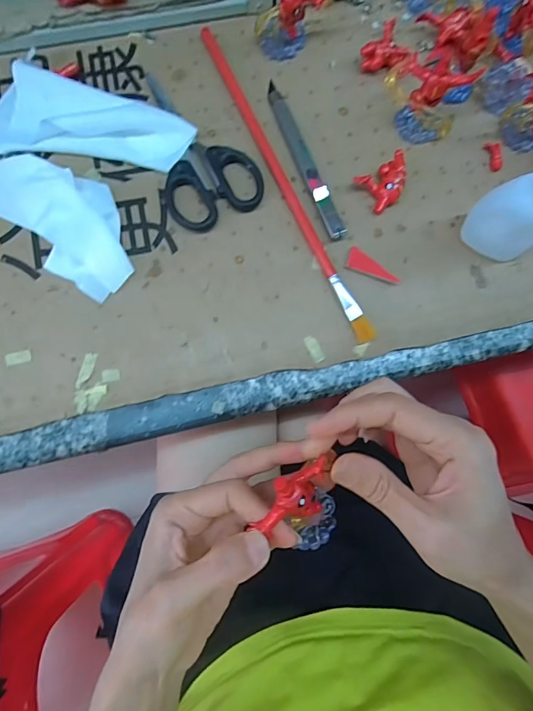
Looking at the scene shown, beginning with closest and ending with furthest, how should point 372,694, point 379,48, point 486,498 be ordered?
point 486,498, point 372,694, point 379,48

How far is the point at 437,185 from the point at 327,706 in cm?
35.9

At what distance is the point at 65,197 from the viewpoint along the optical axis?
0.267 m

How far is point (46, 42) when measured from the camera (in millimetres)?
311

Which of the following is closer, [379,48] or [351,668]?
[351,668]

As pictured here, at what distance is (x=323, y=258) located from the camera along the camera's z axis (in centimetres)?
28.9

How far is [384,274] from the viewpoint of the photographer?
288 millimetres

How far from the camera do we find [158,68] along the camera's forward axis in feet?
1.036

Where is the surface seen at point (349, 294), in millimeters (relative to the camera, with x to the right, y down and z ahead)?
(56, -41, 281)

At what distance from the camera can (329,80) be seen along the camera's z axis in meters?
0.321

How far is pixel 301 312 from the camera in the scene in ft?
0.943

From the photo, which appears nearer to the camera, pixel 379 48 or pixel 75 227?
pixel 75 227

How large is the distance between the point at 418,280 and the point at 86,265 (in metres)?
0.226

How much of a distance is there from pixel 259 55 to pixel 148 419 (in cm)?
28.5

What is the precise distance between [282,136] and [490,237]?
0.163 m

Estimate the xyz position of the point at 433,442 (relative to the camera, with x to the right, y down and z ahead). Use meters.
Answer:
(0.080, 0.042, 0.201)

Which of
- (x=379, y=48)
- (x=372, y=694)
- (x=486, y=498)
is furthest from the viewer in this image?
(x=379, y=48)

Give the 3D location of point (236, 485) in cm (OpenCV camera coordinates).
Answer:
(-1.6, 7.2, 23.2)

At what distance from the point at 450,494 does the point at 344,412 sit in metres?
0.064

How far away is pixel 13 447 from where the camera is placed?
0.891 feet

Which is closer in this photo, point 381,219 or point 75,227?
point 75,227

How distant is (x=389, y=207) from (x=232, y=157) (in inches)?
4.62

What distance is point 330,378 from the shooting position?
0.288 m
